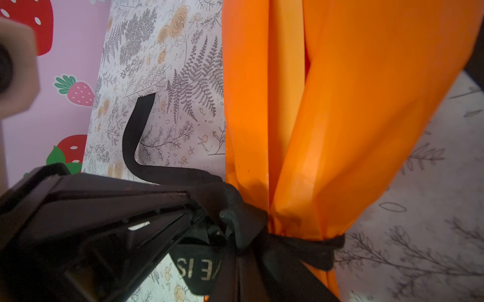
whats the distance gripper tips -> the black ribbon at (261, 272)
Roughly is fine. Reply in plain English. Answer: Right now, the black ribbon at (261, 272) is 0.03 m from the gripper tips.
